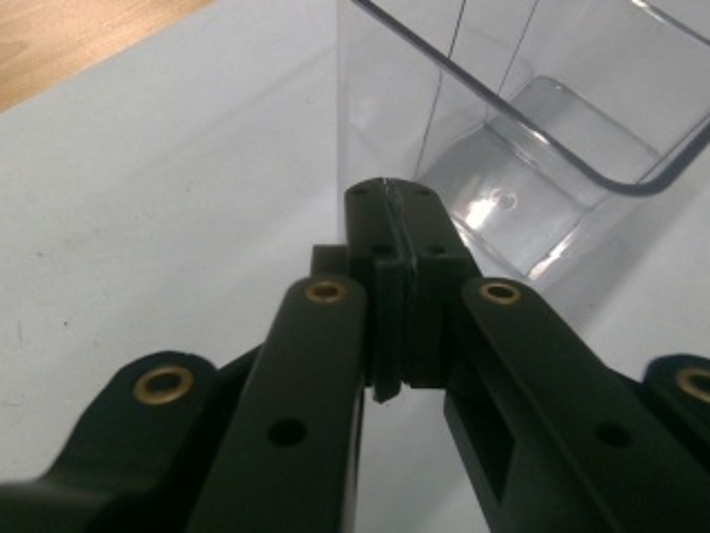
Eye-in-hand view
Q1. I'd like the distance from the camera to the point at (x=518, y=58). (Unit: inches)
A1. 8.2 inches

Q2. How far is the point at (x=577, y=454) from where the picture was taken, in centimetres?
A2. 5.1 centimetres

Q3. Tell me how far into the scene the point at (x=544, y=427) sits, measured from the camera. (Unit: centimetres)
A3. 5.5 centimetres

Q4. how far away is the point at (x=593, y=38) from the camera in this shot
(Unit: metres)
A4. 0.215 metres

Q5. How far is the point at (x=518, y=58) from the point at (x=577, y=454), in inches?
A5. 7.8 inches

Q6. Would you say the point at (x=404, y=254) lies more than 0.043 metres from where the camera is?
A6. Yep

